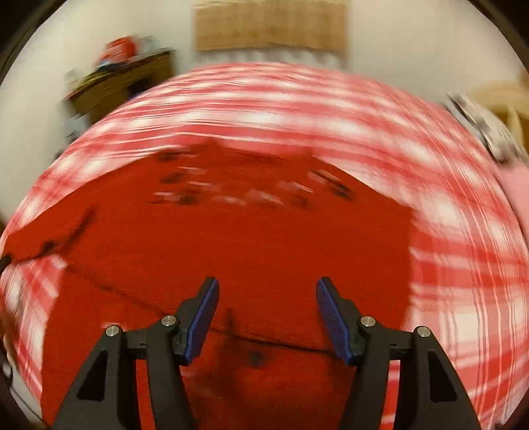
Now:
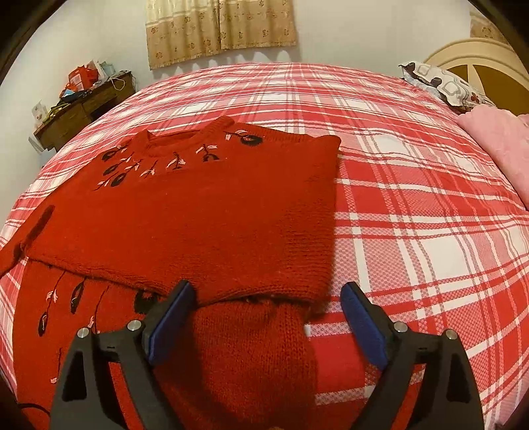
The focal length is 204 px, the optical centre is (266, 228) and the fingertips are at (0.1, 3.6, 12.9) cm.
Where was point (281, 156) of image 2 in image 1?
[370, 218]
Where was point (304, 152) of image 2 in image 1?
[390, 219]
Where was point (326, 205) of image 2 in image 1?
[406, 284]
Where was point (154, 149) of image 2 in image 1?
[227, 167]
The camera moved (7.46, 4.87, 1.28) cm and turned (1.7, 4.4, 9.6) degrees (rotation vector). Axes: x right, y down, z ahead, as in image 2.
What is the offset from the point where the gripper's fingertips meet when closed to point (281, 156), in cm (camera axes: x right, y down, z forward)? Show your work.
In image 1: (370, 218)
Lens distortion: too large to triangulate
Estimated depth ~ 18.3 cm
Right of the camera ~ 1.4 cm
Down from the camera ~ -6.8 cm
Offset = (right, down, depth) - fingertips = (1.4, -6.8, 18.3) - (0.1, 3.6, 12.9) = (1.3, -10.4, 5.4) cm
Would the fingertips close on that exact spot? no
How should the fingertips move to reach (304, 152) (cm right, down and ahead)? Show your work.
In image 1: (390, 219)
Lens distortion: too large to triangulate
Estimated depth ~ 17.8 cm
Right of the camera ~ 3.5 cm
Down from the camera ~ -7.0 cm
Offset = (right, down, depth) - fingertips = (3.5, -7.0, 17.8) - (0.1, 3.6, 12.9) = (3.4, -10.6, 4.9) cm
Would the fingertips close on that exact spot? no
